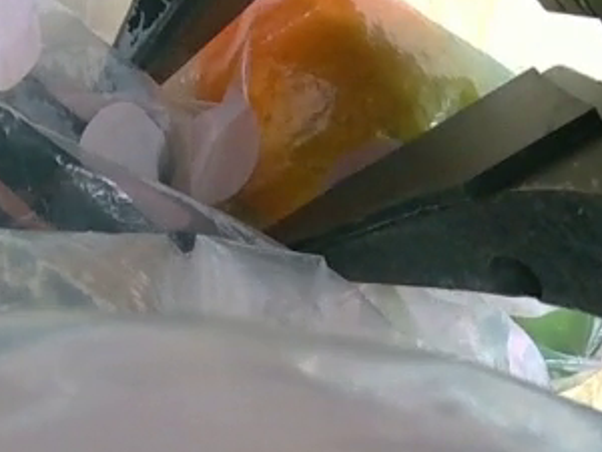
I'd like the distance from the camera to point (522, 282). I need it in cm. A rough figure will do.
12 cm

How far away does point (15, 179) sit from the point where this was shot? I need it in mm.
125 mm

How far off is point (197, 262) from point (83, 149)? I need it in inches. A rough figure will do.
1 in

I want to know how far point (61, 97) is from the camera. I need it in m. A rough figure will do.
0.13 m

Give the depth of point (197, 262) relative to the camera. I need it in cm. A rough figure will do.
13 cm

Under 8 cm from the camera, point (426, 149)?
Nope

